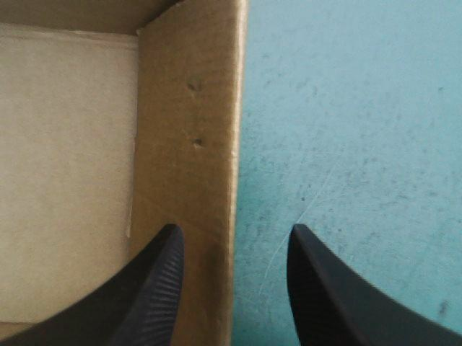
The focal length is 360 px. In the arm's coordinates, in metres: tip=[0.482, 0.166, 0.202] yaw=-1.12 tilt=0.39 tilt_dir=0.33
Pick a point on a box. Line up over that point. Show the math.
Box: pixel (188, 144)
Spot straight below the gripper: (233, 249)
Error right in the image ~ -0.019 m
Error up in the image ~ 0.037 m
Image right, in the arm's axes = (cos(yaw), sin(yaw)) = (cos(-1.12), sin(-1.12)) = (0.436, -0.900)
Image up, in the arm's axes = (-sin(yaw), cos(yaw)) = (0.900, 0.436)
Move = error right * image right + error up * image up = -0.019 * (0.436, -0.900) + 0.037 * (0.900, 0.436) = (0.025, 0.033) m
Target = tip + move = (0.482, 0.166) + (0.025, 0.033) = (0.507, 0.199) m
Length of the move = sqrt(0.025**2 + 0.033**2) = 0.041 m
Lined up to begin with (within 0.02 m)? 0.041 >= 0.02, so no
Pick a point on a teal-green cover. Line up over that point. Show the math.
Teal-green cover: pixel (346, 130)
Spot straight below the gripper: (233, 249)
Error right in the image ~ 0.079 m
Error up in the image ~ 0.053 m
Image right, in the arm's axes = (cos(yaw), sin(yaw)) = (cos(-1.12), sin(-1.12)) = (0.436, -0.900)
Image up, in the arm's axes = (-sin(yaw), cos(yaw)) = (0.900, 0.436)
Move = error right * image right + error up * image up = 0.079 * (0.436, -0.900) + 0.053 * (0.900, 0.436) = (0.082, -0.048) m
Target = tip + move = (0.482, 0.166) + (0.082, -0.048) = (0.564, 0.118) m
Length of the move = sqrt(0.082**2 + (-0.048)**2) = 0.095 m
Lined up to begin with (within 0.02 m)? 0.095 >= 0.02, so no
